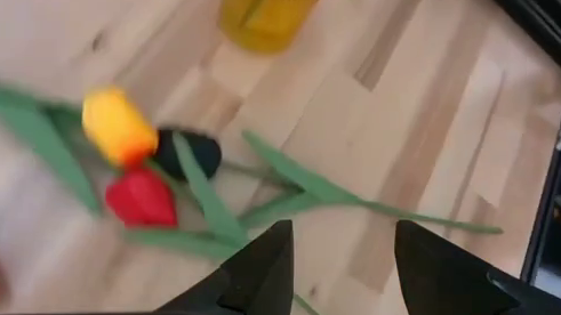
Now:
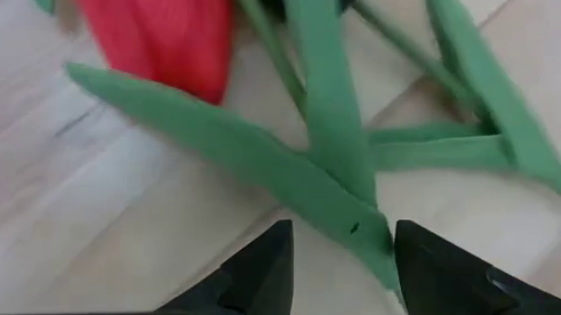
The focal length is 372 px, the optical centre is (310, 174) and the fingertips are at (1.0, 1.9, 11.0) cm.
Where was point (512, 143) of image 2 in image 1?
[311, 196]
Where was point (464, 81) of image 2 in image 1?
[280, 175]
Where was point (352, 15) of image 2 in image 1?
[220, 171]
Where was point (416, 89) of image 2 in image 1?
[262, 186]
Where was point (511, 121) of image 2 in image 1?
[307, 187]
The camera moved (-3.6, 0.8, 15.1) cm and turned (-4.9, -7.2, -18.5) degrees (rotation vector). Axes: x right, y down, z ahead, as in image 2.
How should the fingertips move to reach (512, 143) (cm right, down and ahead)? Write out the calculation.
In image 1: (311, 196)
Lens distortion: small
Corrected for the turn = (311, 196) rotated by (4.9, 7.2, 18.5) degrees = (355, 171)
Parallax in x = 355 - 512 = -157 px
Pixels from centre = 355 - 310 = 45 px
Depth = (focal length * move right - pixels from centre * move ahead) / parallax = (372 * (-3.6) - 45 * 15.1) / (-157) = (-1339.2 - 679.5) / (-157) = -2018.7 / (-157) = 12.9 cm
Right of the camera = (x - centre x) * depth / focal length = (512 - 310) * 12.9 / 372 = 7.0 cm
Down from the camera = (y - centre y) * depth / focal length = (143 - 174) * 12.9 / 372 = -1.1 cm
From the fingertips = (right, down, depth) - fingertips = (7.0, -1.1, 12.9) - (1.0, 1.9, 11.0) = (6.0, -3.0, 1.9) cm
Would closing now pinch that exact spot? no
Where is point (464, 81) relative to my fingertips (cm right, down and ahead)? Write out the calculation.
In image 1: (280, 175)
Lens distortion: small
Corrected for the turn = (280, 175) rotated by (4.9, 7.2, 18.5) degrees = (332, 142)
Parallax in x = 332 - 464 = -132 px
Pixels from centre = 332 - 310 = 22 px
Depth = (focal length * move right - pixels from centre * move ahead) / parallax = (372 * (-3.6) - 22 * 15.1) / (-132) = (-1339.2 - 332.2) / (-132) = -1671.4 / (-132) = 12.7 cm
Right of the camera = (x - centre x) * depth / focal length = (464 - 310) * 12.7 / 372 = 5.3 cm
Down from the camera = (y - centre y) * depth / focal length = (81 - 174) * 12.7 / 372 = -3.2 cm
From the fingertips = (right, down, depth) - fingertips = (5.3, -3.2, 12.7) - (1.0, 1.9, 11.0) = (4.3, -5.1, 1.7) cm
Would closing now pinch that exact spot? no
